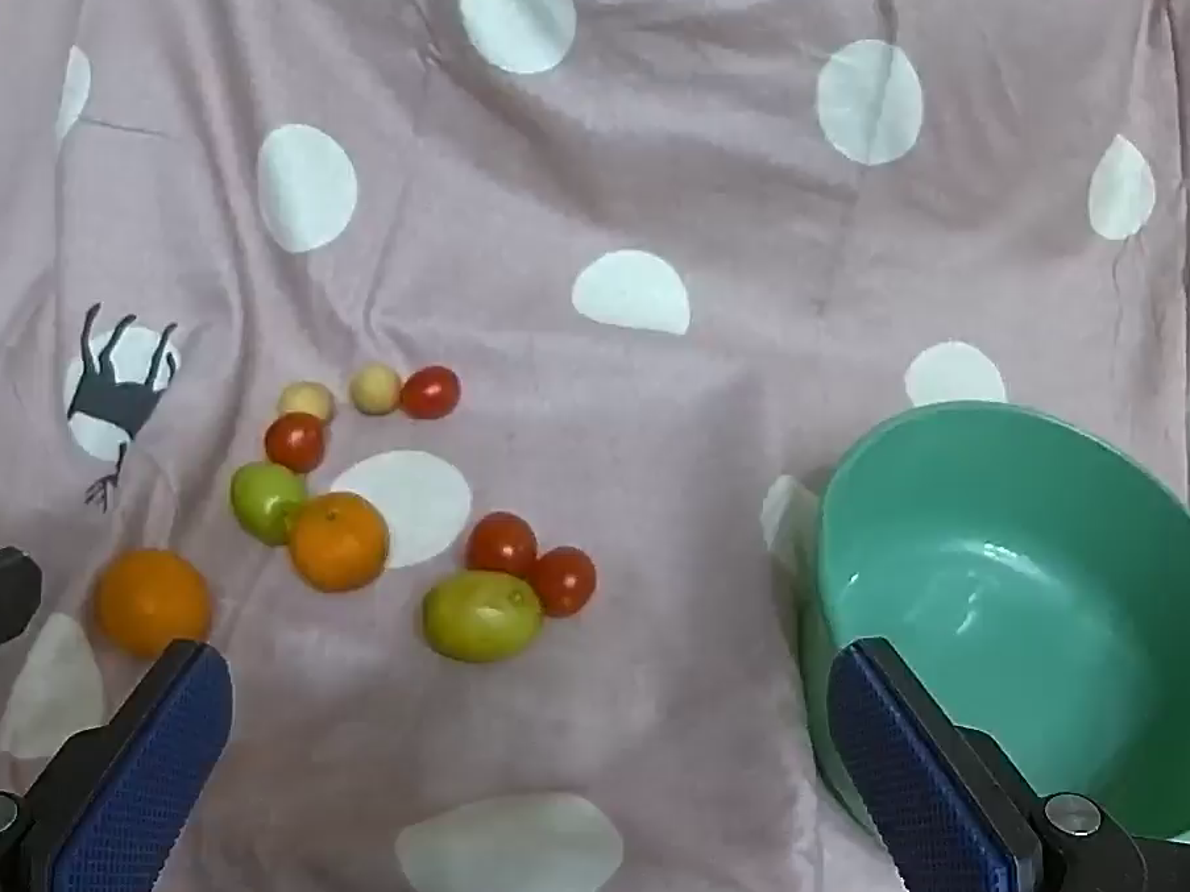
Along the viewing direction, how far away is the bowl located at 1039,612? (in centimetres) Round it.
32 cm

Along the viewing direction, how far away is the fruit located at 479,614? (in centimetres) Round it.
30 cm

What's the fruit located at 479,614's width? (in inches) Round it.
2 in

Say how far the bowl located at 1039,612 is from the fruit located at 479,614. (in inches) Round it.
10 in

